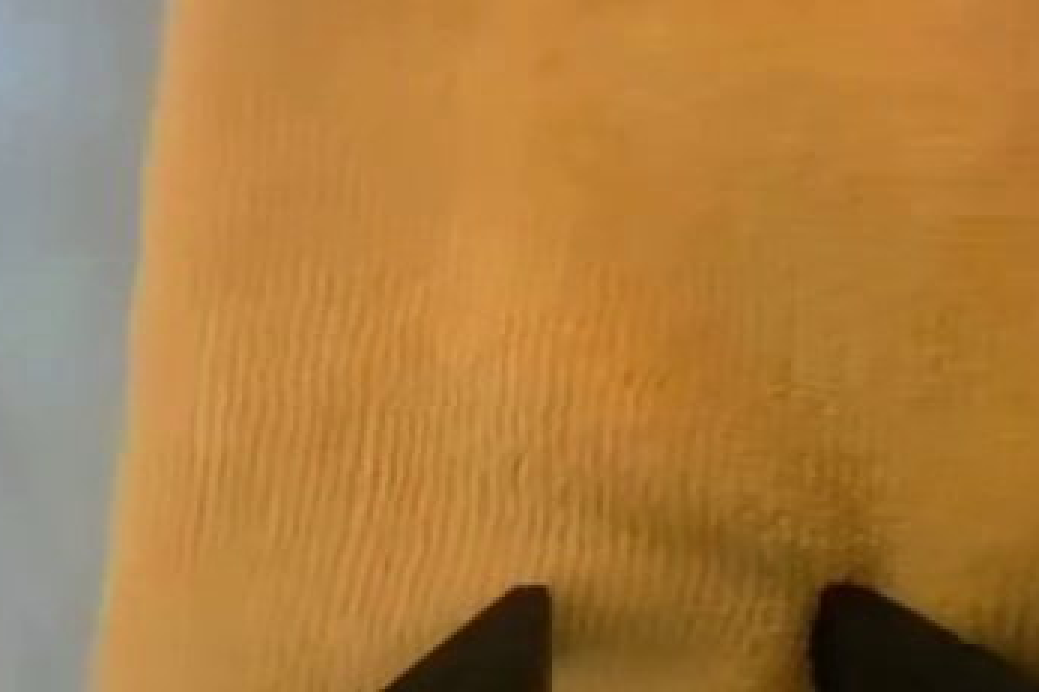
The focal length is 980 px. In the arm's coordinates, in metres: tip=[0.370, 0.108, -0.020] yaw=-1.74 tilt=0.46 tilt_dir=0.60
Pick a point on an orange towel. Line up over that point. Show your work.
Orange towel: pixel (965, 266)
Spot straight below the gripper: (718, 631)
Gap right in the image ≈ 0.026 m
Gap up in the image ≈ 0.039 m
Image right, in the arm's axes = (cos(yaw), sin(yaw)) = (cos(-1.74), sin(-1.74)) = (-0.168, -0.986)
Image up, in the arm's axes = (-sin(yaw), cos(yaw)) = (0.986, -0.168)
Move = gap right × image right + gap up × image up = 0.026 × (-0.168, -0.986) + 0.039 × (0.986, -0.168) = (0.034, -0.032) m
Target = tip + move = (0.370, 0.108) + (0.034, -0.032) = (0.404, 0.076) m
Distance to move = √(0.034² + (-0.032)²) = 0.047 m
Lined up to begin with (within 0.02 m)? 0.047 ≥ 0.02, so no
